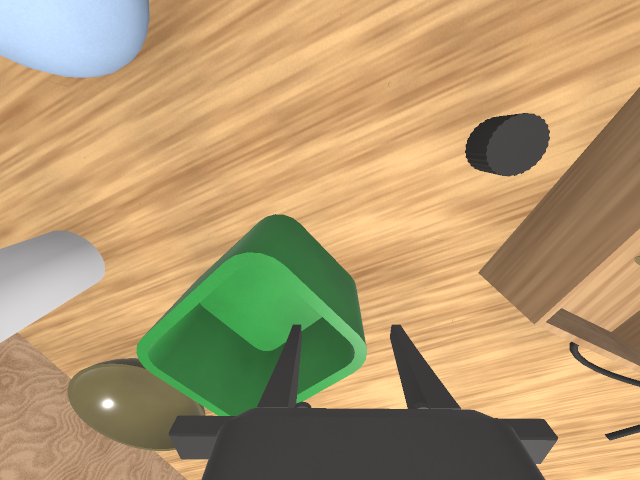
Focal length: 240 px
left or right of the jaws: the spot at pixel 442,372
Right.
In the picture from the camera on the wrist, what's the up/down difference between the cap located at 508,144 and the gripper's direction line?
87 millimeters up.
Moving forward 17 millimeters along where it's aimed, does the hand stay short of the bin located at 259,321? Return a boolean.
True
